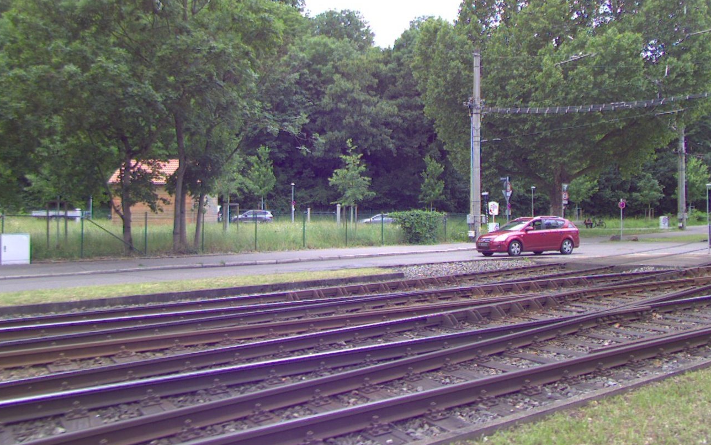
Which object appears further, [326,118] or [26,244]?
[326,118]

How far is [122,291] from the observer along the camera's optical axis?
29.9 feet

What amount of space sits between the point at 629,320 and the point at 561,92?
31984mm

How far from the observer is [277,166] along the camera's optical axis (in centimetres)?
5883

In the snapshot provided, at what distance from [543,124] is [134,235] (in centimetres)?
2816

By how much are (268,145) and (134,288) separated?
47151 millimetres

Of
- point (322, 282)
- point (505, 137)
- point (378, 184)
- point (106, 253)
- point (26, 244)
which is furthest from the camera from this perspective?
point (378, 184)

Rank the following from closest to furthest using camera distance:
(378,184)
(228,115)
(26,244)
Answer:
(26,244), (228,115), (378,184)

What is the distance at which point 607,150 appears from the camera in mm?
43192

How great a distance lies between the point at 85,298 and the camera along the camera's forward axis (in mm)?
8673

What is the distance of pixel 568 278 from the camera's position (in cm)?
1301

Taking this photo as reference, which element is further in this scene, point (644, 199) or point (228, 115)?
point (644, 199)

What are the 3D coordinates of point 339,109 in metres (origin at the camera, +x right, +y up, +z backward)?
(-1.70, 11.43, -56.93)

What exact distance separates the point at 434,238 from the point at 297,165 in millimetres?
33245

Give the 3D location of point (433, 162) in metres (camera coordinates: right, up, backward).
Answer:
(8.14, 6.06, -57.39)

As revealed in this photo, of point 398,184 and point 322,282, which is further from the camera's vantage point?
point 398,184

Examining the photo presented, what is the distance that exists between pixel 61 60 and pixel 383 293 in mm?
14118

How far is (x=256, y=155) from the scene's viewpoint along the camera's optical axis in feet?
194

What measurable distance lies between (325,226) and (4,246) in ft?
46.3

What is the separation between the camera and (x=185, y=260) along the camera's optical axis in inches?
711

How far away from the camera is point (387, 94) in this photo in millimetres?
62745

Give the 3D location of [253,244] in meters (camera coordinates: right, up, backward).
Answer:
(-4.43, -0.92, -23.29)

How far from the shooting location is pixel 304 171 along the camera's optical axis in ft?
204
